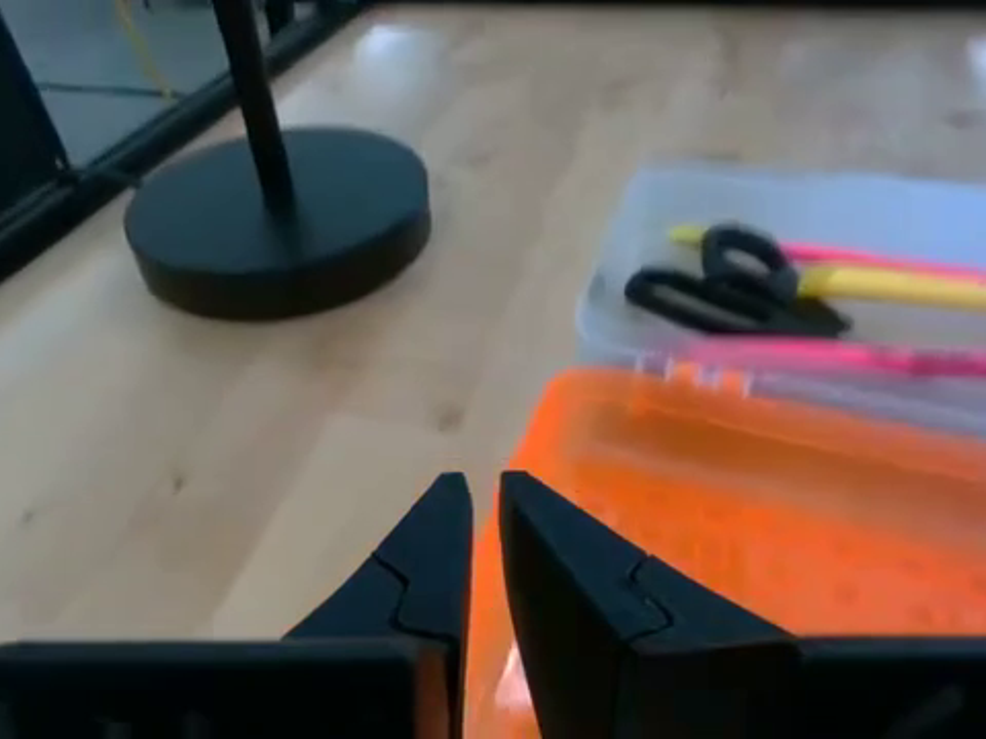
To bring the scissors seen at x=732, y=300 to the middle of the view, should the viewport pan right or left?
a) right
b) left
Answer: a
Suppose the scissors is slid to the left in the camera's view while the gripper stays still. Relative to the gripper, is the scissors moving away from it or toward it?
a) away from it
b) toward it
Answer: b
